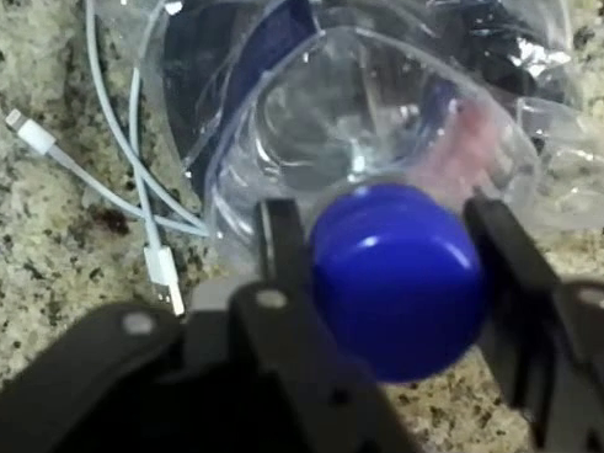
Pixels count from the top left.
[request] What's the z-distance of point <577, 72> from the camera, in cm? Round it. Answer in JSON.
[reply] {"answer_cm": 31}
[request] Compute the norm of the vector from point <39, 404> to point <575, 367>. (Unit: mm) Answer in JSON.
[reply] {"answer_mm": 67}
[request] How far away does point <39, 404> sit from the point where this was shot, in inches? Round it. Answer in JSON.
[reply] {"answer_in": 4}
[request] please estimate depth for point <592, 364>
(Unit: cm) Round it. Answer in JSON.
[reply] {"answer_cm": 11}
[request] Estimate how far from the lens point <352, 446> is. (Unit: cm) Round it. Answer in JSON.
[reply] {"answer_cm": 9}
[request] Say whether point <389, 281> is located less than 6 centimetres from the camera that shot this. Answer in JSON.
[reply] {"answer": false}
